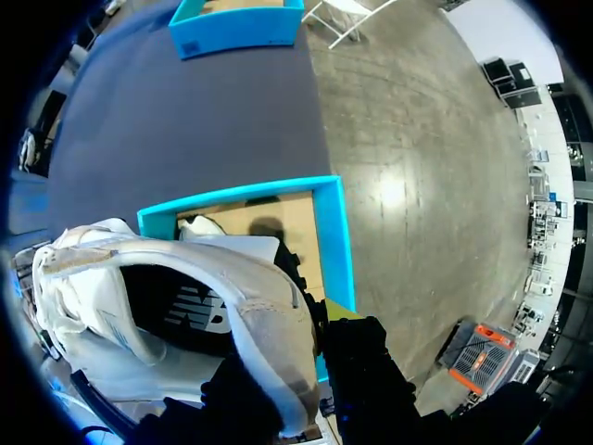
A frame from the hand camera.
Seen from the camera, the spot at 280,99 lies at a depth of 362mm.
Out of the spot at 201,112 and the spot at 466,275, closest to the camera is the spot at 201,112.
Of the spot at 314,263 and the shoebox at 330,231, the one sitting further away is the spot at 314,263.
Depth comparison of the spot at 195,108 and the spot at 400,334: the farther is the spot at 400,334.
The camera depth at the spot at 331,97 is 1177mm.
The distance of the spot at 201,112 from the shoebox at 330,231 is about 370mm.
